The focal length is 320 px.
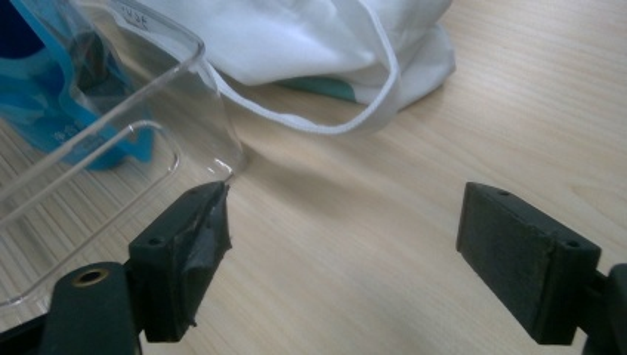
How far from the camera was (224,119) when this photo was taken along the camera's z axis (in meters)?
0.217

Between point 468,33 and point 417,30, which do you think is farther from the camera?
point 468,33

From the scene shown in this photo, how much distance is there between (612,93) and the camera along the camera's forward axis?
0.657ft

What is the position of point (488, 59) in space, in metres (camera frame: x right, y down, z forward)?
(0.125, -0.083, 0.227)

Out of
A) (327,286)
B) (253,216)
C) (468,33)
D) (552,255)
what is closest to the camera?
(552,255)

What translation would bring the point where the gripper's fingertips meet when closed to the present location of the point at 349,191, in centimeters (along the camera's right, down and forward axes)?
(1.2, 0.1, 6.7)

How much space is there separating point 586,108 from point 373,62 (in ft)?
0.456

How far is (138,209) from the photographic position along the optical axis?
0.186 meters

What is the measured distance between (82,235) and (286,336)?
0.130 m

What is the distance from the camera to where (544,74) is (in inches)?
8.45

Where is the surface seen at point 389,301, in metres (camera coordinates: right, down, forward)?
(0.035, 0.057, 0.147)

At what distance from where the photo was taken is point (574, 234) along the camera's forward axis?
0.218 feet

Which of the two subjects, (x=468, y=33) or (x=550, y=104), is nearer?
(x=550, y=104)

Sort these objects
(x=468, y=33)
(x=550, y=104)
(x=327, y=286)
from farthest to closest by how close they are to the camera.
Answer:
(x=468, y=33) → (x=550, y=104) → (x=327, y=286)

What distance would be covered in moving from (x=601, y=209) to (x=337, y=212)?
0.133 m

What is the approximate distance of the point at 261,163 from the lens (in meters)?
0.196

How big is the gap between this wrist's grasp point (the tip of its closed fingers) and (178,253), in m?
0.060

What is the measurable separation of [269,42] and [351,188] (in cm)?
9.4

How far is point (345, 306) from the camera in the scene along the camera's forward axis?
14.7 centimetres

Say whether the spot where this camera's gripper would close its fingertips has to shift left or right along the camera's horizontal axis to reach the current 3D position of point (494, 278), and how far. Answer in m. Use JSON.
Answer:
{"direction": "right", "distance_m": 0.038}

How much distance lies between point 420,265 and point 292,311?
65 mm

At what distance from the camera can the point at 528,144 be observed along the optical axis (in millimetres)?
186

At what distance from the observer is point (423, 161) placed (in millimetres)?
186

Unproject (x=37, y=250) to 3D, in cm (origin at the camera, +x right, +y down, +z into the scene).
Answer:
(-15.3, 4.1, 17.8)

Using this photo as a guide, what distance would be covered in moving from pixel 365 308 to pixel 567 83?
19.7 centimetres

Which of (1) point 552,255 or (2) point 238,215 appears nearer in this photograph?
(1) point 552,255

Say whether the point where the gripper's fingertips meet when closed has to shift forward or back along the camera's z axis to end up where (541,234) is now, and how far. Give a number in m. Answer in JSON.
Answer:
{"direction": "back", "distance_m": 0.045}
